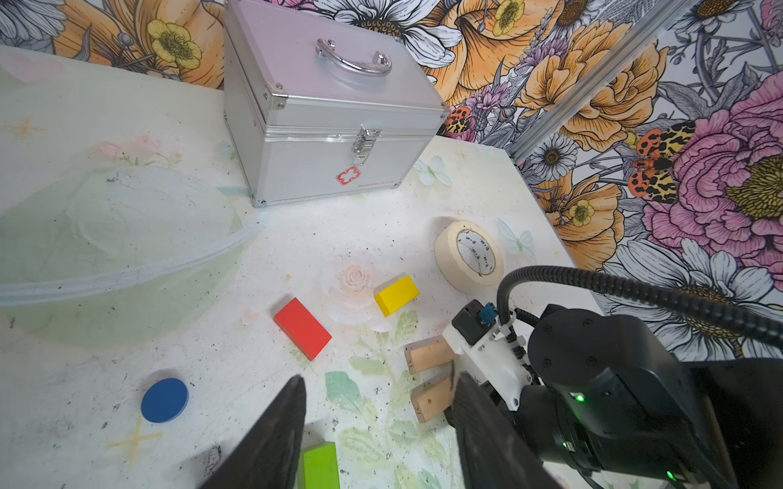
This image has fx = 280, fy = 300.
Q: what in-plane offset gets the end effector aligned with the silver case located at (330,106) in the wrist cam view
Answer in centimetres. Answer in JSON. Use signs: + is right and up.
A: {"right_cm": -5, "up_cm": 7}
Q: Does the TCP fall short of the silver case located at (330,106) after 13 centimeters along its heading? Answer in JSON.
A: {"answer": true}
